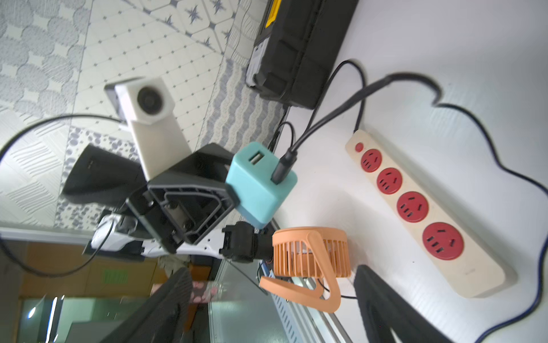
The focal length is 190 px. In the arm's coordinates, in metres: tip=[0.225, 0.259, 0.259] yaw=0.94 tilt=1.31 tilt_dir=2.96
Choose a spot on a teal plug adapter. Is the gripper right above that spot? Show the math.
Teal plug adapter: pixel (261, 195)
Where the gripper would land: (459, 295)
Error right in the image ≈ -0.015 m
Error up in the image ≈ 0.048 m
Image right, in the arm's axes = (cos(yaw), sin(yaw)) = (cos(0.94), sin(0.94)) = (0.590, 0.808)
Image up, in the arm's axes = (-sin(yaw), cos(yaw)) = (-0.808, 0.590)
Move = error right * image right + error up * image up = -0.015 * (0.590, 0.808) + 0.048 * (-0.808, 0.590) = (-0.048, 0.016) m
Goal = tip + move = (0.225, 0.259) + (-0.048, 0.016) = (0.177, 0.275) m
Length of the move = sqrt((-0.048)^2 + 0.016^2) = 0.051 m
Lined up (within 0.02 m)? 0.051 >= 0.02, so no
